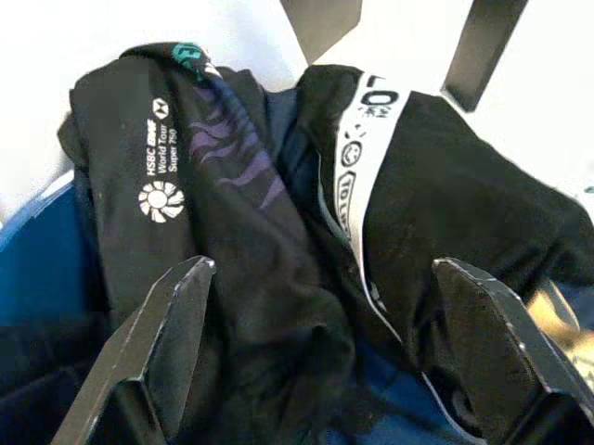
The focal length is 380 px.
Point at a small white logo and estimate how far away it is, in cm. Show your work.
Position in the image: (160, 199)
Edges: (148, 215), (173, 186)
Size in pixels = √((173 - 148)² + (215 - 186)²) = 38 px
Real size ≈ 2.3 cm
Distance from the camera = focal length · real size / size in pixels = 380 · 2.3 / 38 = 23.0 cm
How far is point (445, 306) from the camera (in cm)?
10.5
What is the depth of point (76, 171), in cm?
24.6
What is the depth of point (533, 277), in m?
0.145
